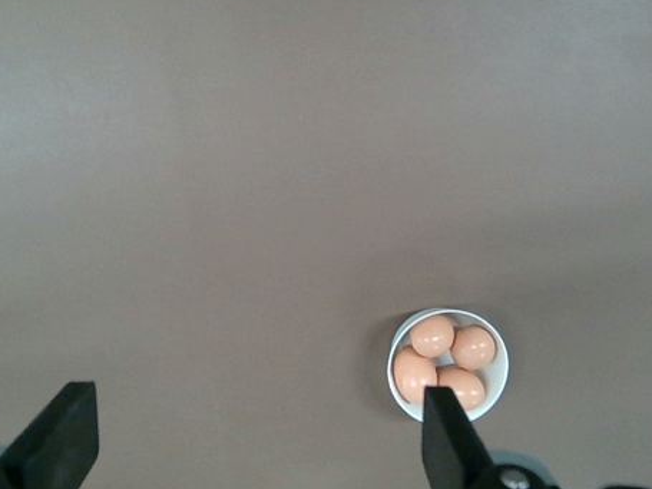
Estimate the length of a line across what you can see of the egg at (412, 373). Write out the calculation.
Real size: about 4.2 cm
Edge pixels: (399, 393), (423, 358)
Size in the image = sqrt((423 - 399)^2 + (393 - 358)^2) = 42 px
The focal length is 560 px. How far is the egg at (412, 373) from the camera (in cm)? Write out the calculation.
Depth = focal length * real size / size in the image = 560 * 4.2 / 42 = 56.0 cm
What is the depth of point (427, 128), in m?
0.553
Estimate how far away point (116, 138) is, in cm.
54.9
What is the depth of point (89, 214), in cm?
55.7
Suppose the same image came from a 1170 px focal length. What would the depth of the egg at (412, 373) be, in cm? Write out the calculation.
Depth = focal length * real size / size in the image = 1170 * 4.2 / 42 = 117.0 cm
